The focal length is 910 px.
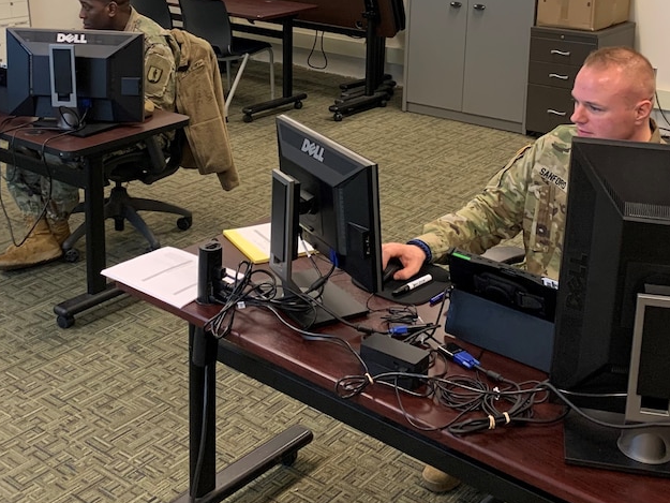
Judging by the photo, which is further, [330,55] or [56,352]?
[330,55]

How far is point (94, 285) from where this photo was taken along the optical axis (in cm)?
339

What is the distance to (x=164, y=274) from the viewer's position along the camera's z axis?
2.13 m

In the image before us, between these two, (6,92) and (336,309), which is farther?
(6,92)

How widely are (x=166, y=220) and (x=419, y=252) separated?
92.2 inches

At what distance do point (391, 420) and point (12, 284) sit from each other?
2.36 meters

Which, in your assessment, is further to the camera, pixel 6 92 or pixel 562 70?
pixel 562 70

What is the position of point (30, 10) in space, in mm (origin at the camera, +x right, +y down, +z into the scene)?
(-2161, -1713, 6467)

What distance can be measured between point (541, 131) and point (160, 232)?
2.59 metres

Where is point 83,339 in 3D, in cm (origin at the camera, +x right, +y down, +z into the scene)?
(-89, 31, 322)

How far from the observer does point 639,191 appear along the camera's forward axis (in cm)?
137

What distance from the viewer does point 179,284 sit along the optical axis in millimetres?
2082

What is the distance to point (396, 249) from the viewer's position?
82.6 inches

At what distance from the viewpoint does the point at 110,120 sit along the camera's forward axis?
10.8ft

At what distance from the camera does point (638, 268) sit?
4.52 feet

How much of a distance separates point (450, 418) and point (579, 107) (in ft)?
2.90

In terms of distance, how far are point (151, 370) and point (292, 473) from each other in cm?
73

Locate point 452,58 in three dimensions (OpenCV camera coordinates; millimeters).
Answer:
(758, -1240, 5823)

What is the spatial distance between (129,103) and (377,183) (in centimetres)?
172

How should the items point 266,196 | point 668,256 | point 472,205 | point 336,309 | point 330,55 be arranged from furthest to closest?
point 330,55, point 266,196, point 472,205, point 336,309, point 668,256

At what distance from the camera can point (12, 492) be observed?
2.44 metres

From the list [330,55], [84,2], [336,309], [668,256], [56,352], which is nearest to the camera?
[668,256]

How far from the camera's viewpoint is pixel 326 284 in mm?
2033
